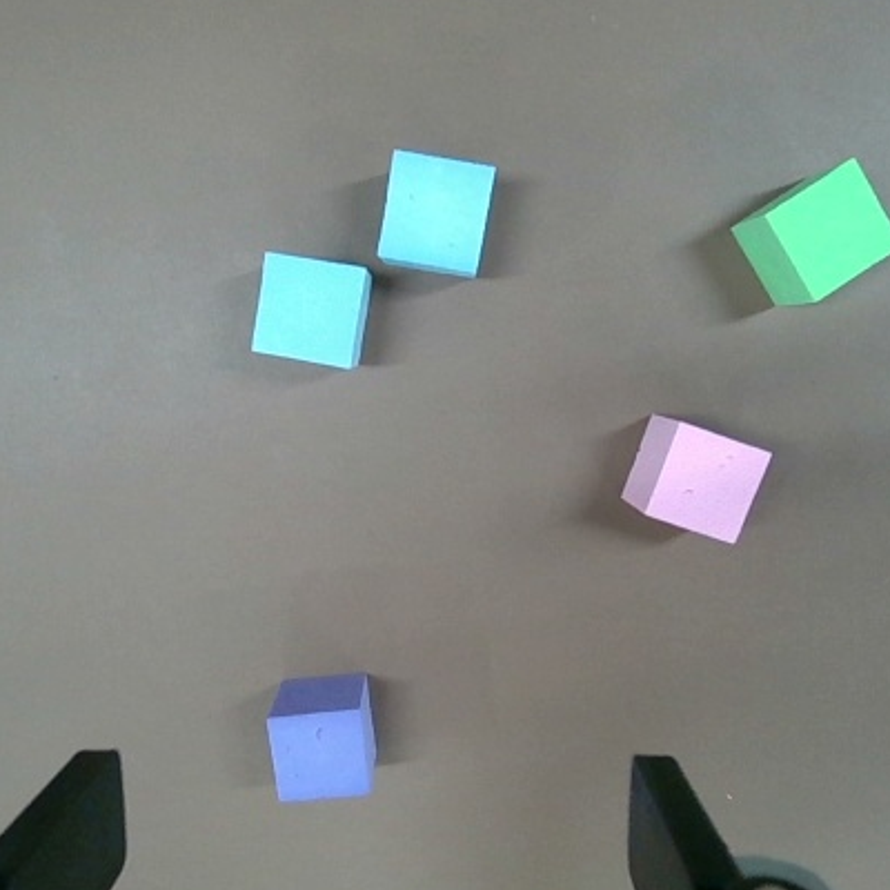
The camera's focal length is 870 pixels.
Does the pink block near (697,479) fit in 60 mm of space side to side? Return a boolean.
false
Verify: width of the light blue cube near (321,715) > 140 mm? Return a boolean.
false
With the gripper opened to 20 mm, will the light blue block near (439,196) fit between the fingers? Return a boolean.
false
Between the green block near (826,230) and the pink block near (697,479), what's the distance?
approximately 161 mm
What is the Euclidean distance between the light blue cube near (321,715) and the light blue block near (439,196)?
approximately 326 mm
